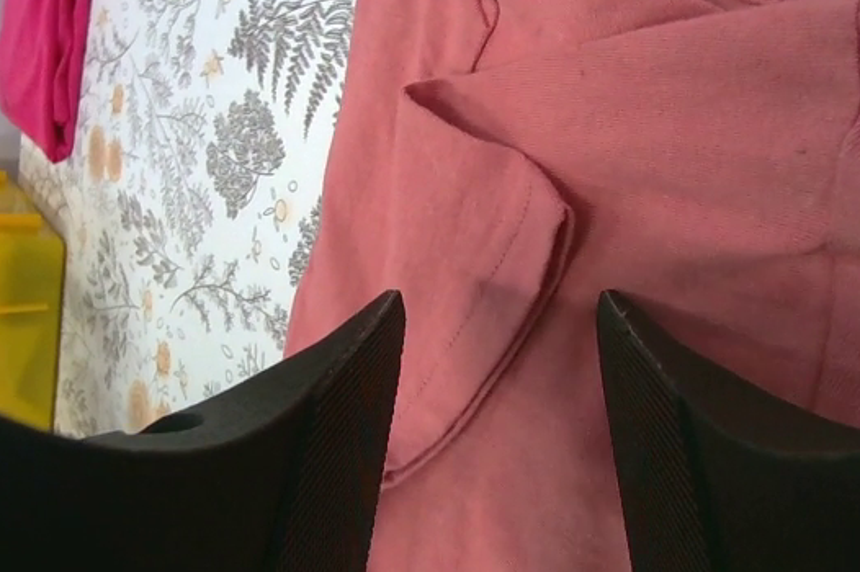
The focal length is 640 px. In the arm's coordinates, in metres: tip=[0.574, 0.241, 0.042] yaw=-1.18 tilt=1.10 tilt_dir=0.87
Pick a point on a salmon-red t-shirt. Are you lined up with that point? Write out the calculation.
Salmon-red t-shirt: pixel (713, 84)
Where the gripper would land if lowered straight down: (522, 301)
Gap right in the image ~ 0.049 m
Gap up in the image ~ 0.045 m
Image right, in the arm's axes = (cos(yaw), sin(yaw)) = (cos(-1.18), sin(-1.18)) = (0.381, -0.925)
Image up, in the arm's axes = (-sin(yaw), cos(yaw)) = (0.925, 0.381)
Move = gap right * image right + gap up * image up = 0.049 * (0.381, -0.925) + 0.045 * (0.925, 0.381) = (0.060, -0.028) m
Target = tip + move = (0.574, 0.241) + (0.060, -0.028) = (0.634, 0.213) m
Distance to move = sqrt(0.060**2 + (-0.028)**2) = 0.066 m
Lined up (within 0.02 m)? 0.066 >= 0.02, so no
